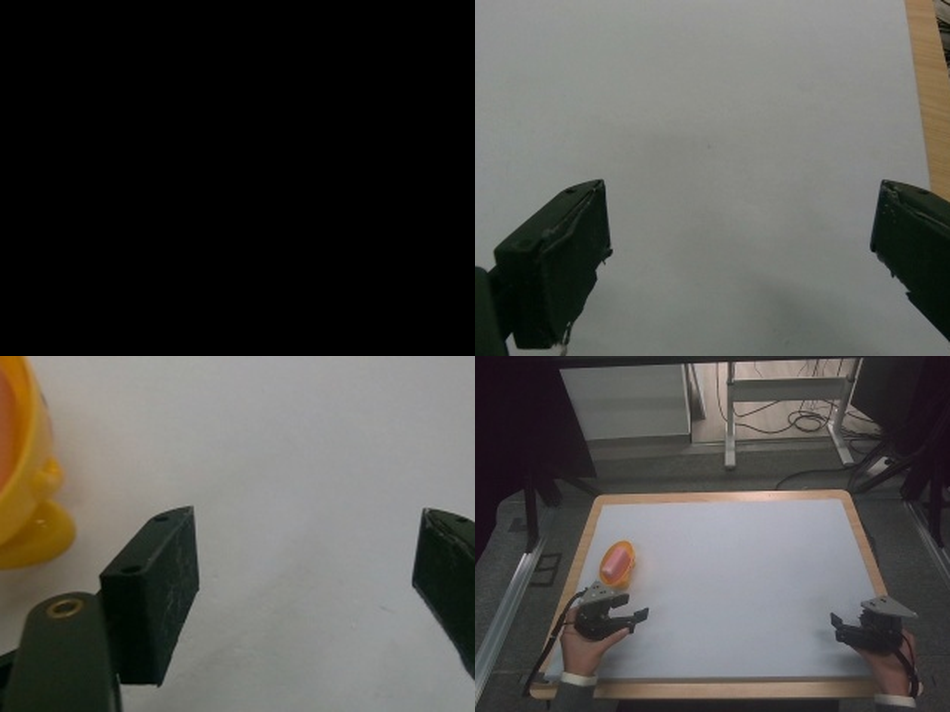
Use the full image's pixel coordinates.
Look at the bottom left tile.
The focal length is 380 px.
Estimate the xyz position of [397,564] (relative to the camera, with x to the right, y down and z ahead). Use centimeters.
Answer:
(7.6, 1.5, 17.4)

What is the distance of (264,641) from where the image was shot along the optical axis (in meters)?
0.151

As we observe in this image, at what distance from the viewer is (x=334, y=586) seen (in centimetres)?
16.6

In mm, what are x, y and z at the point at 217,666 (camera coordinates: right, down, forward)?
(-7, 50, 145)

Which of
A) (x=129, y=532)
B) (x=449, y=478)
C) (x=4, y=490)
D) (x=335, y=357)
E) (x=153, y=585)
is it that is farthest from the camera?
(x=335, y=357)

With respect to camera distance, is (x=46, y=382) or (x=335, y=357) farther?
(x=335, y=357)

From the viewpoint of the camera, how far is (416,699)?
0.140 metres

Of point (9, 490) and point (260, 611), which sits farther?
point (260, 611)

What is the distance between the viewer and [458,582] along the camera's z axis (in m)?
0.083

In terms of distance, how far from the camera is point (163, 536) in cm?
9.4

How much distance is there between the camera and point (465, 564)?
81 millimetres

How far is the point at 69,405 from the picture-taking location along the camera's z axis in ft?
0.721

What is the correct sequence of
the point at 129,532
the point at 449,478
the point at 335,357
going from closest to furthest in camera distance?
the point at 129,532, the point at 449,478, the point at 335,357

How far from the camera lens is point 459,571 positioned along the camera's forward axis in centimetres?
8.3

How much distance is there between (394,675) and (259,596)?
6.4 cm

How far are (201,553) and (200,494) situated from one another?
34 mm

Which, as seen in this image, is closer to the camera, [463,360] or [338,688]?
[338,688]

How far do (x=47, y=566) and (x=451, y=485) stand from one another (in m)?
0.208

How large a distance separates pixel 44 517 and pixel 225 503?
0.077 meters

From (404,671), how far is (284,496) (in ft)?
0.325

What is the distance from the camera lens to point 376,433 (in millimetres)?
225

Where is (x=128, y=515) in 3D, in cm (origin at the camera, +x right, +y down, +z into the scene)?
(-5.0, -0.8, 18.2)

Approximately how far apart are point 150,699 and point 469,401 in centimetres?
27.1
